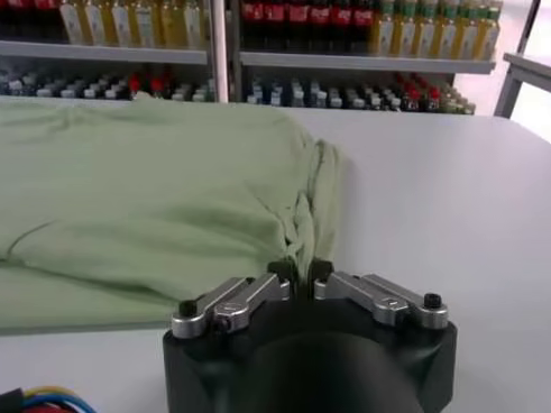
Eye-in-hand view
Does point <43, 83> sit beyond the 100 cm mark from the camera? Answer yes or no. Yes
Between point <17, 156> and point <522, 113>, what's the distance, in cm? Roughly 236.5 cm
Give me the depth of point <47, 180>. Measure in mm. Roughly 332 mm
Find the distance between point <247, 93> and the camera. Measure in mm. Roughly 1414 mm
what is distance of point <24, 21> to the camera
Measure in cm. Roughly 123.3 cm
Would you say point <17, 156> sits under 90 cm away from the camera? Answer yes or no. Yes
